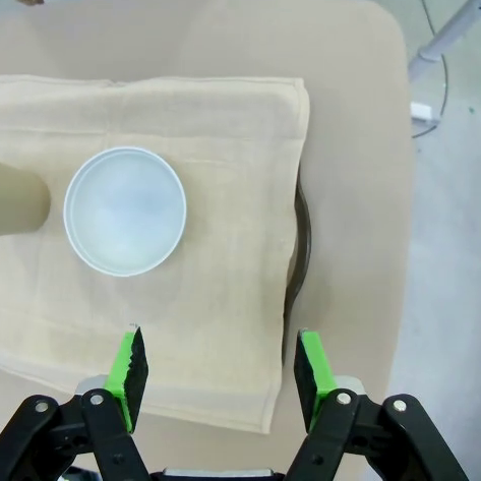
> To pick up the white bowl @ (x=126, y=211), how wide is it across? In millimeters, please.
121mm.
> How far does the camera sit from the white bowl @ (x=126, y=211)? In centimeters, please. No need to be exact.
36cm.
